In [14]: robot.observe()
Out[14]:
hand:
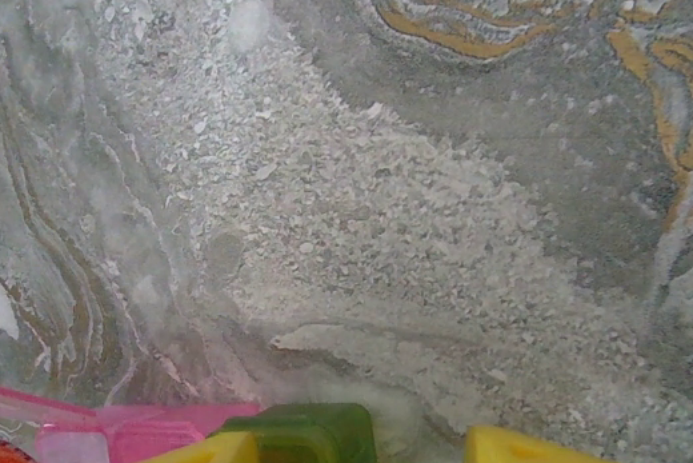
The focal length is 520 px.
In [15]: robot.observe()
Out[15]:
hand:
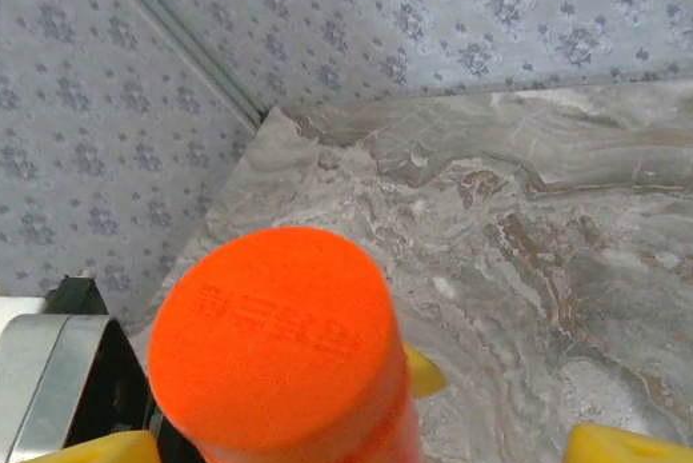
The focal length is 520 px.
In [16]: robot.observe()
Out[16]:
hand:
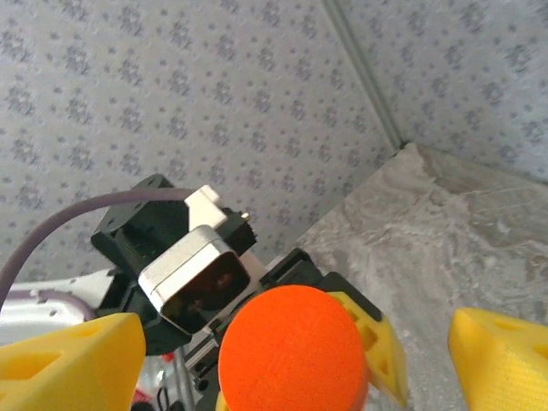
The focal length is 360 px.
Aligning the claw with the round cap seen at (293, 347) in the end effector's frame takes 0.1 centimetres left and 2.4 centimetres down.
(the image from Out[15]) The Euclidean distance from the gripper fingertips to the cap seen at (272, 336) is 2.7 centimetres.
